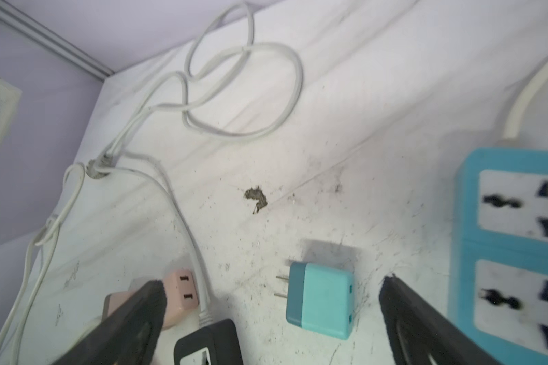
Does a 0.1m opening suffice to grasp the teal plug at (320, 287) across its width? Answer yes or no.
yes
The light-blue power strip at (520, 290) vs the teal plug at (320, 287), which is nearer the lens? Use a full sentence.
Looking at the light-blue power strip at (520, 290) and the teal plug at (320, 287), what sits nearer the lens is the light-blue power strip.
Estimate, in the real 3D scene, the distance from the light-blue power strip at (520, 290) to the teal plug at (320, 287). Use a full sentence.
distance from the light-blue power strip at (520, 290) to the teal plug at (320, 287) is roughly 0.11m
